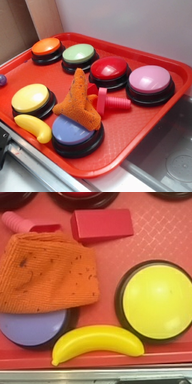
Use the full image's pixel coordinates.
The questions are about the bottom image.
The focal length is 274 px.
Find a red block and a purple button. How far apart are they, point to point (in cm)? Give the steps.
Red block: pixel (102, 225), depth ≈ 29.3 cm
Purple button: pixel (31, 326), depth ≈ 27.8 cm
Gap across the image ≈ 12.9 cm
Depth gap = 29.3 - 27.8 = 1.5 cm
Total distance = √(gap across the image² + depth gap²) = √(12.9² + 1.5²) = 13.0 cm
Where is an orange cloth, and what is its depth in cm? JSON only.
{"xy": [43, 276], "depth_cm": 24.1}
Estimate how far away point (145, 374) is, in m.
0.29
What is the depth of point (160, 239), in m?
0.30
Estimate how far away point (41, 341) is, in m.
0.28
